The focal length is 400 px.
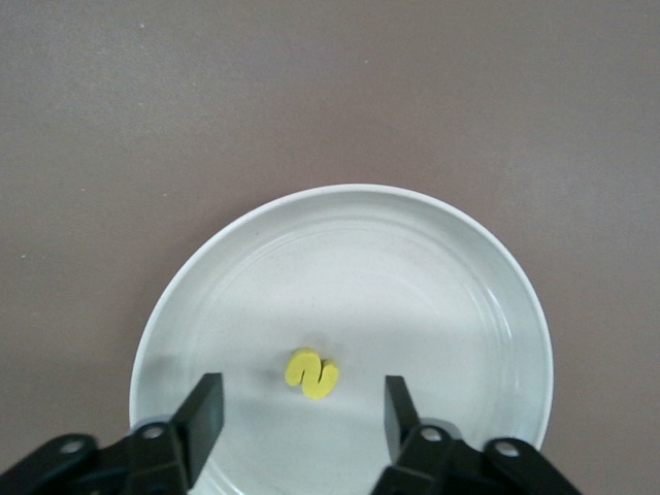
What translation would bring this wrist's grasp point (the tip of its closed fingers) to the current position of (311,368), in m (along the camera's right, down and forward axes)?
(0.001, -0.002, 0.028)

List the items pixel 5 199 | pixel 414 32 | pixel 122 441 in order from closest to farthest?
1. pixel 122 441
2. pixel 5 199
3. pixel 414 32

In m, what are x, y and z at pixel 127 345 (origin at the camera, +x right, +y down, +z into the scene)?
(-0.098, 0.046, 0.189)

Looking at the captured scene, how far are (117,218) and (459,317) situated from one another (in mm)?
174

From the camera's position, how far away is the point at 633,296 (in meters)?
0.230

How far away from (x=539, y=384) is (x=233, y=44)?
0.222 metres

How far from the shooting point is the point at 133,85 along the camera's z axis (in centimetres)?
18.0

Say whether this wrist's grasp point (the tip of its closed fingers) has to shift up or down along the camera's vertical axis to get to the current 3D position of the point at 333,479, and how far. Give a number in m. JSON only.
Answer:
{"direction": "down", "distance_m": 0.060}

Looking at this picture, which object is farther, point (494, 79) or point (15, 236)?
point (494, 79)

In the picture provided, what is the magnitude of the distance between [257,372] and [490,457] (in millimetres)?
122

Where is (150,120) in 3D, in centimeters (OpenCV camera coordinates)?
(-8.4, -5.9, 18.2)

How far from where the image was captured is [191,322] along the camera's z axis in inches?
7.17

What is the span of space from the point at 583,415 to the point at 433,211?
0.524ft

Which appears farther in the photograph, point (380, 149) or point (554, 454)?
point (554, 454)

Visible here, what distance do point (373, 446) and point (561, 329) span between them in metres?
0.124

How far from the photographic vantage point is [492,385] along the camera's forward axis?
209 mm

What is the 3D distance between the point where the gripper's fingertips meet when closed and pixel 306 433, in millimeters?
52

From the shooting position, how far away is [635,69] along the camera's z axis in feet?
0.719

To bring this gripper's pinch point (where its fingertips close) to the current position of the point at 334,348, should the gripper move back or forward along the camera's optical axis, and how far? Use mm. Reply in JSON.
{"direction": "forward", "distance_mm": 37}

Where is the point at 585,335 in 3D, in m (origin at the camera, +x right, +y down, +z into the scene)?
(0.145, 0.050, 0.227)

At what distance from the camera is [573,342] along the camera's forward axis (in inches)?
8.92

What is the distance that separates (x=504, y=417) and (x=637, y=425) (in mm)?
100

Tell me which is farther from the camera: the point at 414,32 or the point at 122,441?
the point at 414,32

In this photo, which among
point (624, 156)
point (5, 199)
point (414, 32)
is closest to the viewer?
point (5, 199)

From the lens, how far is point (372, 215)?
7.48 inches

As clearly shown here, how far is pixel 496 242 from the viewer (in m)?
0.184

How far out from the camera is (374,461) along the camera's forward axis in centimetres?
21.0
